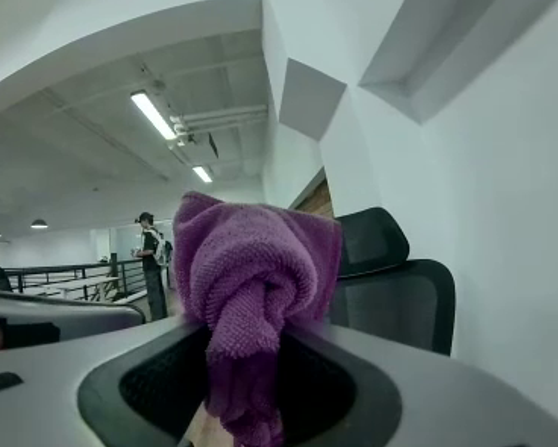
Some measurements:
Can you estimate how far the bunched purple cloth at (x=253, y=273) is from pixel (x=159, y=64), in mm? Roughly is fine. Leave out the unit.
3022
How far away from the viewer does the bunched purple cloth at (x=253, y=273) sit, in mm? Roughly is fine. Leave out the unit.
88
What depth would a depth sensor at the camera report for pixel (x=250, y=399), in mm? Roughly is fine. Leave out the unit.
89
